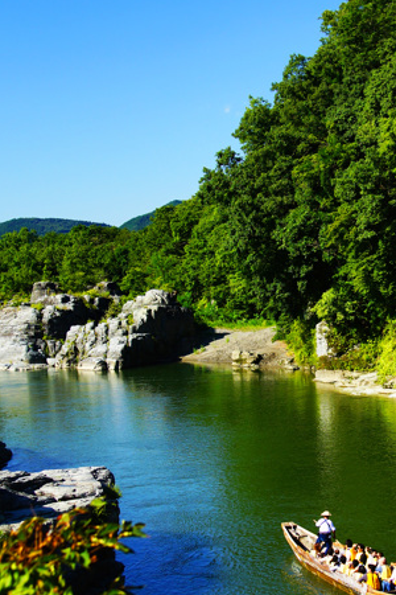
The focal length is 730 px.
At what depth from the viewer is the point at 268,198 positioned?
176ft

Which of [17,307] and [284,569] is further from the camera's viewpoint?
[17,307]

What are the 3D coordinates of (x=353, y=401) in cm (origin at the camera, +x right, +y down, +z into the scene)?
(909, 607, 4147)

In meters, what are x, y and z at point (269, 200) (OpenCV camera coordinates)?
(5.36, -7.00, 53.40)

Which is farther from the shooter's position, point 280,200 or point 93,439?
point 280,200

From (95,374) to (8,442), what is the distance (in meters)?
27.8

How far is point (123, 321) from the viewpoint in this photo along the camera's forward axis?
224 feet

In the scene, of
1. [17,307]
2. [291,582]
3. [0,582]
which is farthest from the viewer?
[17,307]

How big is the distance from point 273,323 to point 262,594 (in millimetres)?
48371

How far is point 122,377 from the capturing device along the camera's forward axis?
60529 millimetres

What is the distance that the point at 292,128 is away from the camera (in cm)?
5538

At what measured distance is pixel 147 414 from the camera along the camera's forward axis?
42221 millimetres

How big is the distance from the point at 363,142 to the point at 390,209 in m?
4.69

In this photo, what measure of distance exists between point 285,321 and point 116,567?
42.0 metres

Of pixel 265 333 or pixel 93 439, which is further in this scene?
pixel 265 333

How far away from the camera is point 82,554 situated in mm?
6250

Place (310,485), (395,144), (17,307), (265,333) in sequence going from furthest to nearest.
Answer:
(17,307) > (265,333) > (395,144) > (310,485)

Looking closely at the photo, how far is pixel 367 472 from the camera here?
26.0 meters

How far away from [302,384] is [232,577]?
32261mm

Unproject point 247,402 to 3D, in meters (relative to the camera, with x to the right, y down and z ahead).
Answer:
(3.05, 6.40, 43.74)

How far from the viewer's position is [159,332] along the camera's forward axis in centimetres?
6869

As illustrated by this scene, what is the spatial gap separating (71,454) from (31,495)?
1271 cm

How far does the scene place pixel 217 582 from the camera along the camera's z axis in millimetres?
18291
